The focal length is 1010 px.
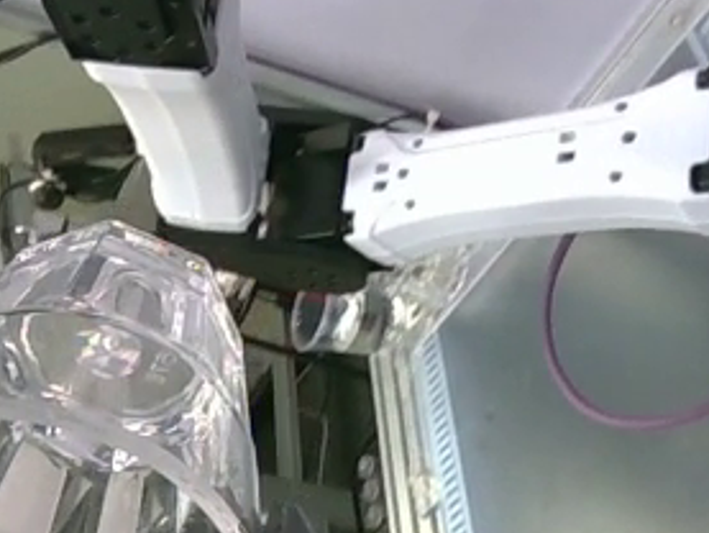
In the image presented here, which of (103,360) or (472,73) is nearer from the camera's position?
(103,360)

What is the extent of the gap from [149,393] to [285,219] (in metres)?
0.43

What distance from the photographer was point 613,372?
0.70 m

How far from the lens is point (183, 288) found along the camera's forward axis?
16.3cm

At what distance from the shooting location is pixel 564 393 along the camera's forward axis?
747mm

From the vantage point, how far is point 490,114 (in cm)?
84.2

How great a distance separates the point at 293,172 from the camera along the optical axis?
56.4cm

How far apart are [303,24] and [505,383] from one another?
0.32 metres

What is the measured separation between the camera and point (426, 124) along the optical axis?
82.2cm

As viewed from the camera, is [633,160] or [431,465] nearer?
[633,160]

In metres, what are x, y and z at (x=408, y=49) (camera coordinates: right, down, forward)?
(0.039, -0.161, 0.787)

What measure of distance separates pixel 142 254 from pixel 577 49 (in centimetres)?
68.9

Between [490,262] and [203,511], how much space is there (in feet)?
2.57

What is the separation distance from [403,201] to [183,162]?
12.0 cm

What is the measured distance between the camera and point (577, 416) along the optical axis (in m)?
0.72

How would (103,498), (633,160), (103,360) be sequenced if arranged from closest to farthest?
(103,360) → (103,498) → (633,160)

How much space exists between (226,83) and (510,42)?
41.7cm

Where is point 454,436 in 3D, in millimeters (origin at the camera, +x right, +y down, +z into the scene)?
(86, 148, 868)

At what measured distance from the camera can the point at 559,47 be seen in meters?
0.80

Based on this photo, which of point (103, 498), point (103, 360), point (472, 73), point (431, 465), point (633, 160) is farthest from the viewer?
point (431, 465)

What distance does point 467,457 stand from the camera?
83.8 centimetres

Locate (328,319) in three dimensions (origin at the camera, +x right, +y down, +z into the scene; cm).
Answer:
(-2.6, 5.3, 99.6)
